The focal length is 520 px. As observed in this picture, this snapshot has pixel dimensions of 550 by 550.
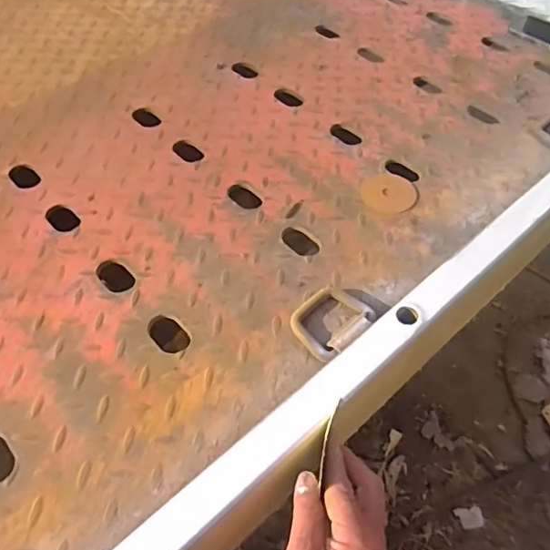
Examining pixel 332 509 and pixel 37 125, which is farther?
pixel 37 125

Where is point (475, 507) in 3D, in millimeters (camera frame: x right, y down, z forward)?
(522, 605, 1334)

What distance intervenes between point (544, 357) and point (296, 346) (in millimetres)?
1277

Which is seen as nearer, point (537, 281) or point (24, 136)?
point (24, 136)

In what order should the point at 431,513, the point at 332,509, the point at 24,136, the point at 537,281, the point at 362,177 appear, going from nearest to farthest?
1. the point at 332,509
2. the point at 362,177
3. the point at 24,136
4. the point at 431,513
5. the point at 537,281

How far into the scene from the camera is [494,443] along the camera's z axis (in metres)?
1.417

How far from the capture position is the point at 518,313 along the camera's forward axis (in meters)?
1.762

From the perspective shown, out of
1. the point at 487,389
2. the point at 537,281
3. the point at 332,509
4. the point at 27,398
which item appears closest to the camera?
the point at 332,509

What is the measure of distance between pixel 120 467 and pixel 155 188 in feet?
1.238

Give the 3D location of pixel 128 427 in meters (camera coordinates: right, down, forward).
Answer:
(-0.142, 0.149, 0.516)

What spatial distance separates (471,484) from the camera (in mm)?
1370

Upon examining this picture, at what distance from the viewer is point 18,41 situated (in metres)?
0.958

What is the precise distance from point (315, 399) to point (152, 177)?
41.8 centimetres

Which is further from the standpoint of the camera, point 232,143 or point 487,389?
point 487,389

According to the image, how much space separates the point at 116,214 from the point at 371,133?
0.391 m

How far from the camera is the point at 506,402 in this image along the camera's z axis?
1.486 metres

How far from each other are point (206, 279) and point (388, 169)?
31.0 cm

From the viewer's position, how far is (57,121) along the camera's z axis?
32.10 inches

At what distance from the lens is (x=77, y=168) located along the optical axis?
75.5cm

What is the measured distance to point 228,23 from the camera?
0.996m

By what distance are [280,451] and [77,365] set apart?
0.809ft

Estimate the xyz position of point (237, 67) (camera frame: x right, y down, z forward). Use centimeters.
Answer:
(-6.4, -35.6, 90.2)

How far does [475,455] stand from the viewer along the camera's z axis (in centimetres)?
140.4
